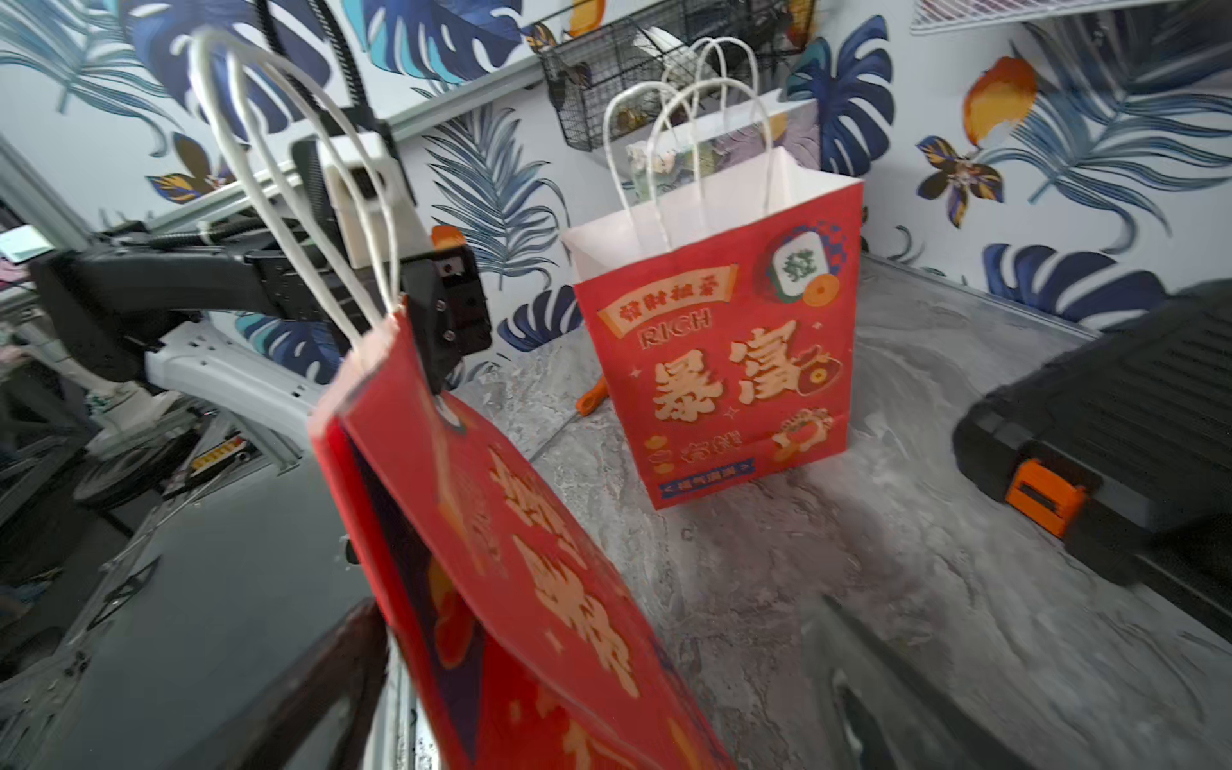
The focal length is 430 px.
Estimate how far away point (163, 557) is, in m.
0.685
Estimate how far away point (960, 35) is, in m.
0.490
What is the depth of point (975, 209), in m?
0.556
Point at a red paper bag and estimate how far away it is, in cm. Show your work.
Pixel: (720, 322)
Opposite edges: (602, 368), (857, 284)
Apparent span = √((857 − 602)² + (368 − 284)²) = 268 px
Actual span ≈ 20.9 cm
Depth = focal length × actual span / apparent span = 430 × 20.9 / 268 = 33.5 cm
